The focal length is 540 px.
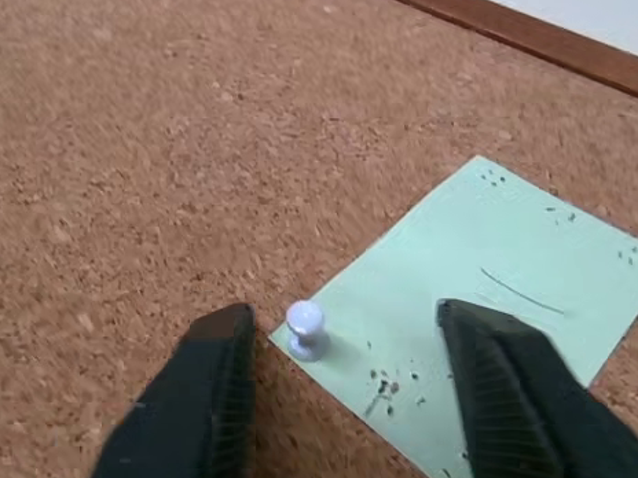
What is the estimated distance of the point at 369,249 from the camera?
0.12 m

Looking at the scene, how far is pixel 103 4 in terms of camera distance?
18.1 cm

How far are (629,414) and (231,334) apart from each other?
7.2 centimetres

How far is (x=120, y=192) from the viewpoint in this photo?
0.12 meters

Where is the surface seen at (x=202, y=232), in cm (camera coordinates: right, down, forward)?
(-2.6, -0.1, 11.9)

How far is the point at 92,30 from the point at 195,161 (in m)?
0.07

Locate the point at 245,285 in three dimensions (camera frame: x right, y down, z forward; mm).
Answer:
(-15, 10, 110)

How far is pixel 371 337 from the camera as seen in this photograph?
0.10 m

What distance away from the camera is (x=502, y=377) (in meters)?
0.08

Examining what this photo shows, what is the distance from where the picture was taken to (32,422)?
89 millimetres

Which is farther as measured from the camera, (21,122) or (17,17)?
(17,17)

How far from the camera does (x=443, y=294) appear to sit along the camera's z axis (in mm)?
111

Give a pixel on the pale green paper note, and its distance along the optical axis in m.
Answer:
(451,246), 0.119 m

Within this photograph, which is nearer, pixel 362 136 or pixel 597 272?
pixel 597 272

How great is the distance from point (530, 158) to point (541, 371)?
7.3 centimetres

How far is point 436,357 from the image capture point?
0.333ft

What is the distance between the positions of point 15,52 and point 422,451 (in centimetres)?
16.0

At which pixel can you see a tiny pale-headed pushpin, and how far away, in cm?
[305, 326], 9.2 cm

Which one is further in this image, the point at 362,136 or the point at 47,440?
the point at 362,136
